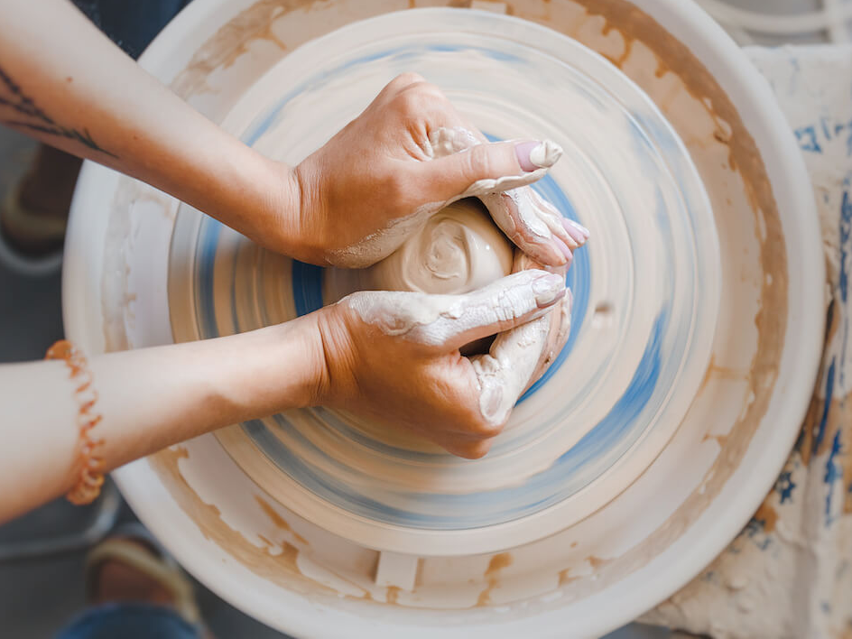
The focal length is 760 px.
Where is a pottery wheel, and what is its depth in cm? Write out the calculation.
Position in the image: (606, 282)
Endpoints: (449, 551), (511, 18)
Size in pixels = sqrt((511 - 449)^2 + (551 - 18)^2) = 537 px
Actual size: about 32.1 cm
Depth = focal length * actual size / size in pixels = 760 * 32.1 / 537 = 45.4 cm
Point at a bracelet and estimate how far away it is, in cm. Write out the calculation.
Position in the image: (85, 425)
Endpoints: (68, 340), (91, 501)
Size in pixels = sqrt((91 - 68)^2 + (501 - 340)^2) = 163 px
Actual size: about 7.0 cm
Depth = focal length * actual size / size in pixels = 760 * 7.0 / 163 = 32.6 cm
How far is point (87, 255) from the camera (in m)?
0.445
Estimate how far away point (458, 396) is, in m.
0.389
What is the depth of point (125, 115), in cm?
37.6
